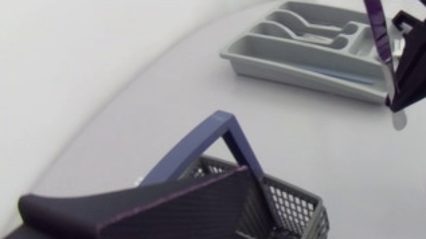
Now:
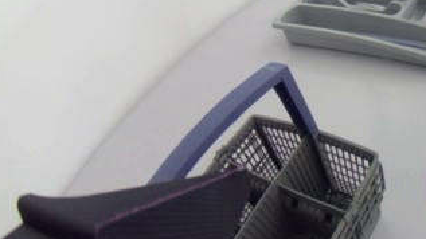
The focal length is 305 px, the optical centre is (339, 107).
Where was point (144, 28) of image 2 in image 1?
[94, 50]
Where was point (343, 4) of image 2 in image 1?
[290, 36]
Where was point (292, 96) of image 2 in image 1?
[237, 141]
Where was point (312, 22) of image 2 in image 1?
[259, 53]
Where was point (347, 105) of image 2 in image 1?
[291, 141]
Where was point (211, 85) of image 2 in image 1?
[157, 113]
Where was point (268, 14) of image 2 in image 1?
[216, 42]
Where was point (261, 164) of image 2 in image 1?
hidden
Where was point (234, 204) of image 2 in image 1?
on the gripper
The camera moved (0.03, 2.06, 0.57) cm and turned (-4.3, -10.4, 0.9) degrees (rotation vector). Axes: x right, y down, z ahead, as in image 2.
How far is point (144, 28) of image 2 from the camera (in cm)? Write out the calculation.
Same point in image 1: (94, 50)
Lens distortion: too large to triangulate
Estimated depth ≈ 58.4 cm
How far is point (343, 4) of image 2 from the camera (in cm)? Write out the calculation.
Same point in image 1: (290, 36)
Lens distortion: small
Without the rotation = (290, 36) rotated by (4.3, 10.4, -0.9) degrees = (344, 13)
Shift in y = 13 - 4 = 9 px, too small to triangulate
Estimated depth ≈ 65.8 cm
